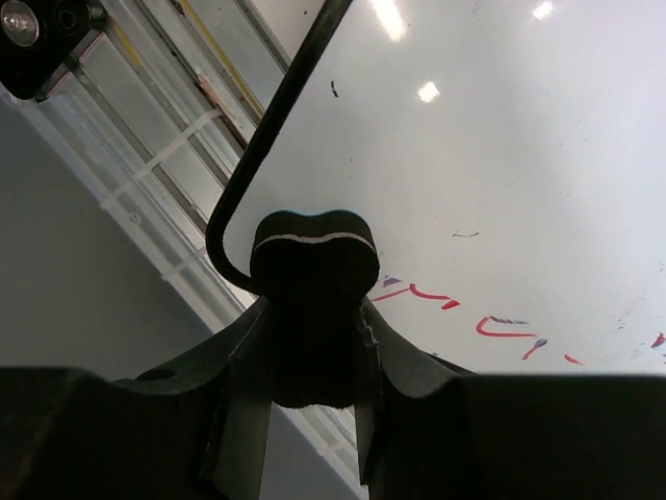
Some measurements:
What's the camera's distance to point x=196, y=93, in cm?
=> 21.0 cm.
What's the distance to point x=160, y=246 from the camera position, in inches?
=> 9.8 in.
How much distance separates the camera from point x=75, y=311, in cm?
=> 28.1 cm.
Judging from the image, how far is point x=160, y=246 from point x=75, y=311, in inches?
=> 3.6 in.
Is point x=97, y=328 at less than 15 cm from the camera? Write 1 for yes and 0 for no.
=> 0
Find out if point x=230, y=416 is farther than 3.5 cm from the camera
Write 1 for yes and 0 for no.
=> 1
